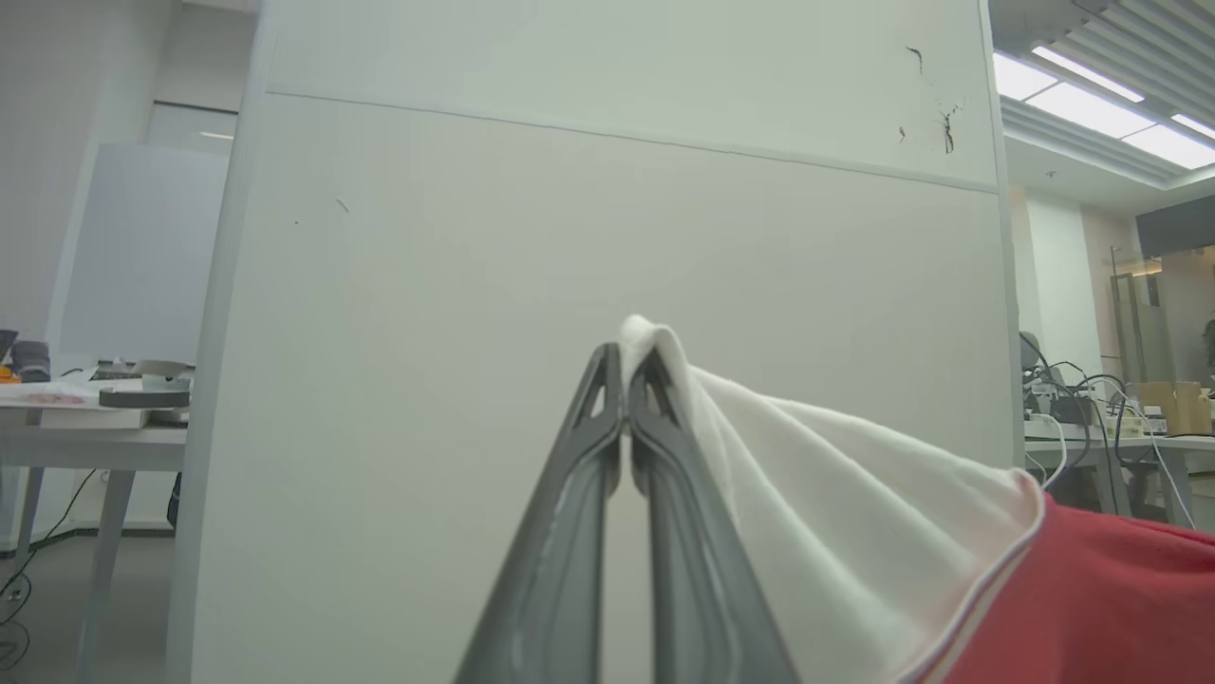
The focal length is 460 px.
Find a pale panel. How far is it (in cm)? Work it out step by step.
Pixel: (570, 238)
Endpoints: (202, 342), (1013, 342)
Span in the image = 1013 - 202 = 811 px
Actual span ≈ 111.7 cm
Distance = focal length * actual span / span in the image = 460 * 111.7 / 811 = 63.4 cm
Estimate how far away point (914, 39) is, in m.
0.73
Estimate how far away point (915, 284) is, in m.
0.68
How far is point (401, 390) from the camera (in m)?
0.54
